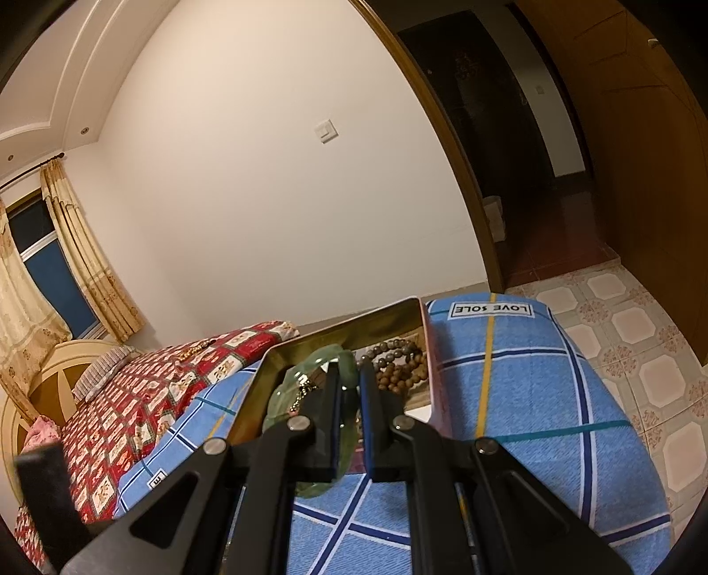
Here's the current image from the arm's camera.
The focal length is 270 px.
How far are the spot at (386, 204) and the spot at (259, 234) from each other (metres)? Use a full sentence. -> Measured in 3D, the distance from the spot at (386, 204) to the spot at (259, 234) is 0.73 m.
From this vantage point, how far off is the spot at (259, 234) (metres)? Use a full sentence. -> The spot at (259, 234) has a depth from the camera of 1.46 m.
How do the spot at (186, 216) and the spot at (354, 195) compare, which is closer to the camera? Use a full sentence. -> Between the spot at (186, 216) and the spot at (354, 195), the one closer to the camera is the spot at (354, 195).
